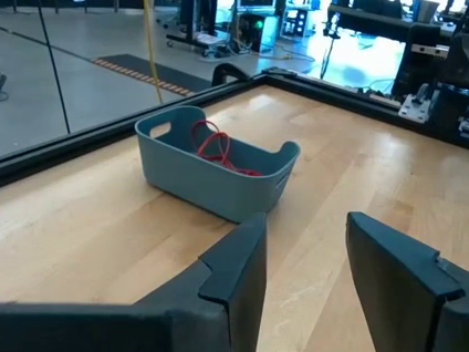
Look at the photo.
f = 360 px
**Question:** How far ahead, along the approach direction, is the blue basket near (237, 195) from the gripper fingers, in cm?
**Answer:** 19.3 cm.

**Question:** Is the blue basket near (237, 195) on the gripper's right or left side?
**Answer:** Left.

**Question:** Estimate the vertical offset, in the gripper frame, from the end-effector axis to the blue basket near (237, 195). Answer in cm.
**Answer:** 7.2 cm down.

